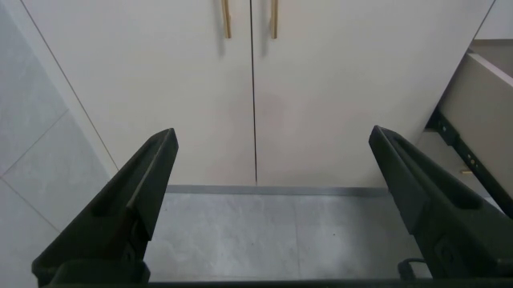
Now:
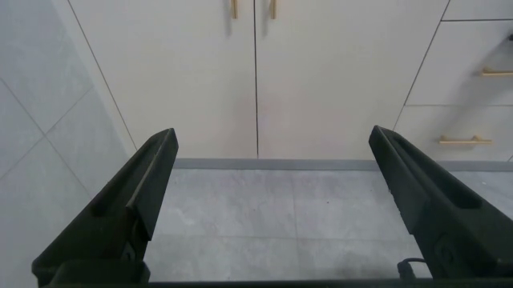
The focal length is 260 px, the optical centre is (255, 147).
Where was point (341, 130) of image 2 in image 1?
[350, 158]
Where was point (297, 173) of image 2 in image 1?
[300, 198]
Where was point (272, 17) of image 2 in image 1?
[273, 36]
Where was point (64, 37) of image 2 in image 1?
[28, 57]
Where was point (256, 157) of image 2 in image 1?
[254, 184]
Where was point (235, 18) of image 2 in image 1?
[229, 37]
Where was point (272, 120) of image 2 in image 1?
[273, 147]
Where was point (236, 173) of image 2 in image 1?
[232, 198]
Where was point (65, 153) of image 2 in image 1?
[30, 193]
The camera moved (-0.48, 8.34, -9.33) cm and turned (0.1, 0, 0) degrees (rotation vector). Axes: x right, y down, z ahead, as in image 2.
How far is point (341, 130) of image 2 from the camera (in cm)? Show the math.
Match in image 1: (350, 158)
Lens distortion: small
Corrected for the turn = (350, 158) rotated by (-0.1, 0, 0) degrees = (350, 158)
Disparity in y = 158 - 130 = 28 px
Pixels from centre = 158 - 147 = 11 px
Depth = (focal length * move down - pixels from centre * move ahead) / disparity = (260 * 8.34 - 11 * (-9.33)) / 28 = (2168.4 - (-102.63)) / 28 = 2271.03 / 28 = 81.1 cm
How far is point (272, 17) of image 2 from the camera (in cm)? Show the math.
Match in image 1: (273, 36)
Lens distortion: small
Corrected for the turn = (273, 36) rotated by (-0.1, 0, 0) degrees = (273, 37)
Disparity in y = 37 - 17 = 20 px
Pixels from centre = 37 - 147 = -110 px
Depth = (focal length * move down - pixels from centre * move ahead) / disparity = (260 * 8.34 - (-110) * (-9.33)) / 20 = (2168.4 - 1026.3) / 20 = 1142.1 / 20 = 57.1 cm
